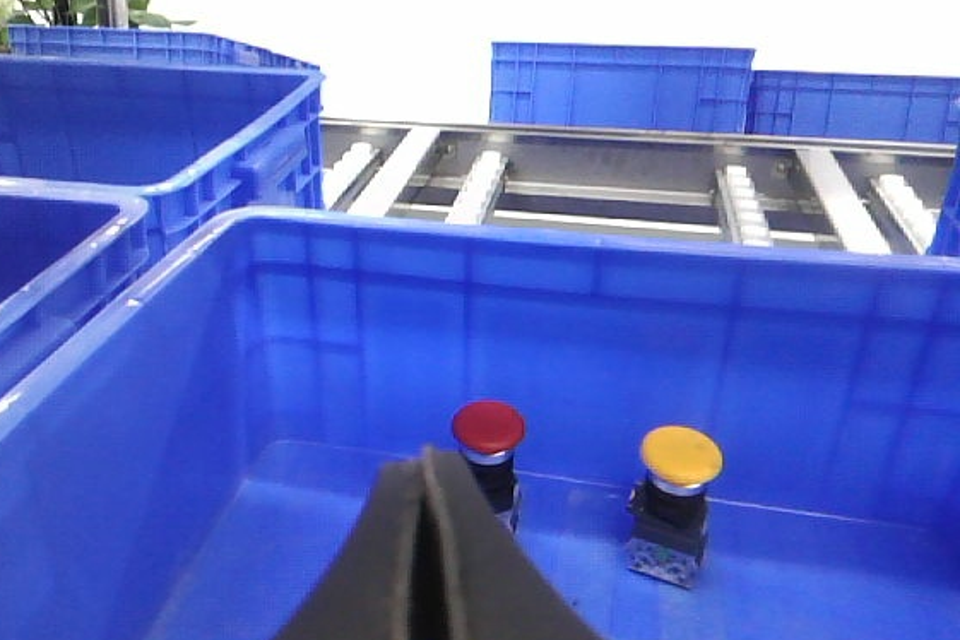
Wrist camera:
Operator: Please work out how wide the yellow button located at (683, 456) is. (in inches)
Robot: 1.5 in
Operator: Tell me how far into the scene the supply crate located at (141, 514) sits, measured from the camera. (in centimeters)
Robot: 39.0 cm
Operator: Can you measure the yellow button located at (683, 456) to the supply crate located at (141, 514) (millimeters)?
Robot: 256 mm
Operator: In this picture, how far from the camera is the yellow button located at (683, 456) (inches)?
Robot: 15.8 in
